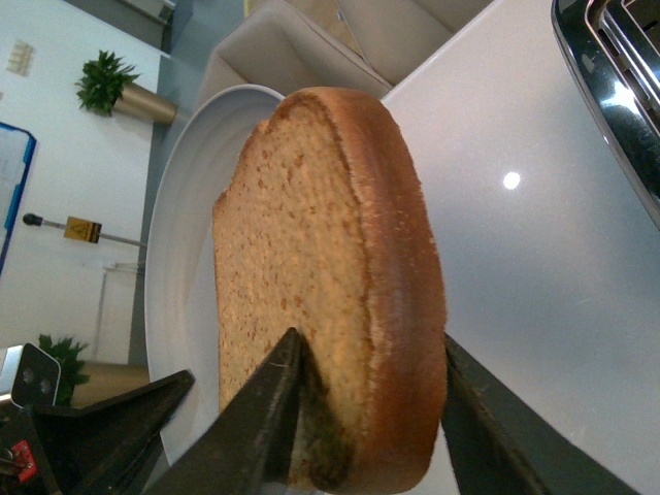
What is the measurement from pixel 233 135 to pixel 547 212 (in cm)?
33.3

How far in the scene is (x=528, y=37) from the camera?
1.558ft

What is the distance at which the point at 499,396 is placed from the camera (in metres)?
0.074

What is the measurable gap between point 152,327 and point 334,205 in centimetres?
24.1

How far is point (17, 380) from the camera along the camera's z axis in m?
0.242

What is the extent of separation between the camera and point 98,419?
0.792 ft

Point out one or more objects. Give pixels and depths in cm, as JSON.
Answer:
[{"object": "toaster", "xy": [613, 92], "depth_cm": 20.5}]

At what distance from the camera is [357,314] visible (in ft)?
0.253

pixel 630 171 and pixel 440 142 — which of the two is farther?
pixel 440 142

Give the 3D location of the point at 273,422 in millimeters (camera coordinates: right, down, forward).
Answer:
(-10, 29, 70)

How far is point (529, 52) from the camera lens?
46.9cm

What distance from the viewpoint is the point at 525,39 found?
1.568 ft

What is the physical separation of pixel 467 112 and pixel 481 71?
0.183ft

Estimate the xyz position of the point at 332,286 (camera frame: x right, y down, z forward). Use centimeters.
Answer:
(0.1, 0.7, 8.6)

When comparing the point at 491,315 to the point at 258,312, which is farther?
the point at 491,315

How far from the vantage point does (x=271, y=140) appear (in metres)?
0.126

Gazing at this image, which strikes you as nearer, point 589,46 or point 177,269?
point 589,46

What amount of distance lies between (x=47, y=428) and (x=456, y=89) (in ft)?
1.813
